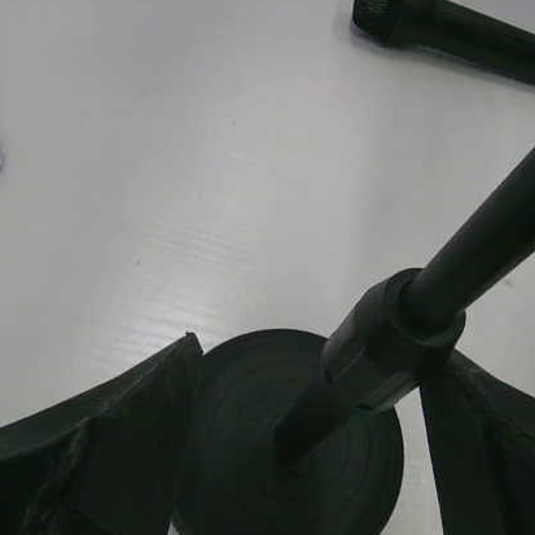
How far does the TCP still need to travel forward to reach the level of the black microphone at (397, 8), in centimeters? 30.7 centimeters.
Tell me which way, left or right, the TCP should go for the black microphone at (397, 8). Right.
